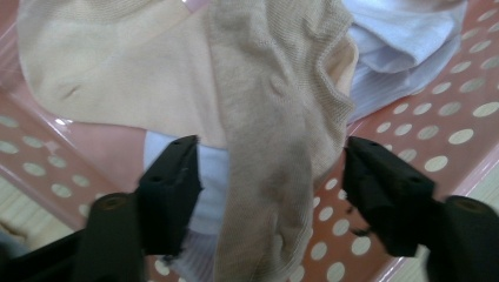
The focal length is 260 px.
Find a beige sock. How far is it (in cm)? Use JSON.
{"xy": [114, 53], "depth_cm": 14.4}
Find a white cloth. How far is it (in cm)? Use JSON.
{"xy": [404, 32], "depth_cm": 12.7}
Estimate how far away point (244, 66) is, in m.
0.132
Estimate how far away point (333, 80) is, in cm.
13.2
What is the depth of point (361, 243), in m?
0.103
